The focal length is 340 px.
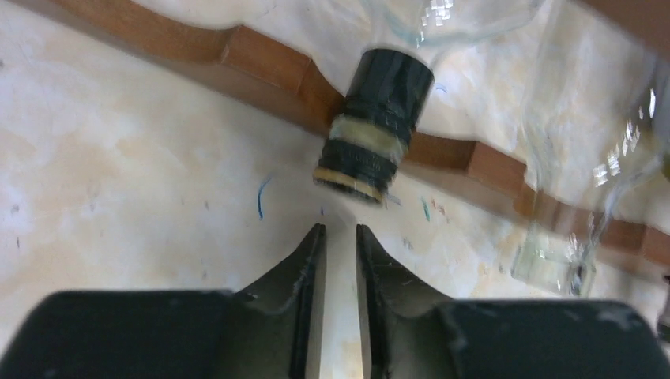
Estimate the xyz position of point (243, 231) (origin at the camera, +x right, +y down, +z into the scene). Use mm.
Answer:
(-41, 18, 145)

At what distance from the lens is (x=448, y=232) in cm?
17.0

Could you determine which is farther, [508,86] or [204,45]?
[508,86]

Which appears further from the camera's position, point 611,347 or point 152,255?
point 152,255

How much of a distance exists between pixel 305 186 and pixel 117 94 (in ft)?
0.280

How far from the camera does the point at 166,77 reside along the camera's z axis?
0.142 m

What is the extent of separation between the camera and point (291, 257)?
105 millimetres

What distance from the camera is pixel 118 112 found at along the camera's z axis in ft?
0.449

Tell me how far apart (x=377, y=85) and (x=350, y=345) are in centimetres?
11.2

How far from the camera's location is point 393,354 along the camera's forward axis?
0.179 ft

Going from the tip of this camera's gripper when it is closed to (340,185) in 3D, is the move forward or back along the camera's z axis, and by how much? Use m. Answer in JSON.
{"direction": "back", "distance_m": 0.027}

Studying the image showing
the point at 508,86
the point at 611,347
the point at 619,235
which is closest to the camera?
the point at 611,347

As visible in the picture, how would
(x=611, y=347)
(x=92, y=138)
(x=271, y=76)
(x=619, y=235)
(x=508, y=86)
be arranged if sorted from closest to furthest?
(x=611, y=347)
(x=271, y=76)
(x=92, y=138)
(x=619, y=235)
(x=508, y=86)

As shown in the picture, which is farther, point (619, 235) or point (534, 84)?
point (534, 84)

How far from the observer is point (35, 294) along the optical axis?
12.4 cm

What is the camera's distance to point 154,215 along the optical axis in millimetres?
137

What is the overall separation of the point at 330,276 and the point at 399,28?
0.128 m

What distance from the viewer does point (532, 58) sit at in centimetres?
19.5

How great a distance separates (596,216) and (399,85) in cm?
11.7

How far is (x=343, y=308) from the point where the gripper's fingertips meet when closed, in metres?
0.034

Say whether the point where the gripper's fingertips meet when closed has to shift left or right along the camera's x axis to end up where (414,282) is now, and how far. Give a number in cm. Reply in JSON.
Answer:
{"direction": "right", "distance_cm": 1.9}

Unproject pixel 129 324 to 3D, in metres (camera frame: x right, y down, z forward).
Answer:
(-0.020, 0.013, 0.032)

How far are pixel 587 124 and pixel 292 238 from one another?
18.5cm

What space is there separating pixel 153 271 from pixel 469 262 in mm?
145

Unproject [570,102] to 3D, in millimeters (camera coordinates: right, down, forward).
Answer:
(135, -51, 199)

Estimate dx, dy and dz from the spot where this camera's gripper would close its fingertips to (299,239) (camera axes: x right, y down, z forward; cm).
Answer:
(-1.8, 0.3, 0.2)

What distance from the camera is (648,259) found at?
154 mm
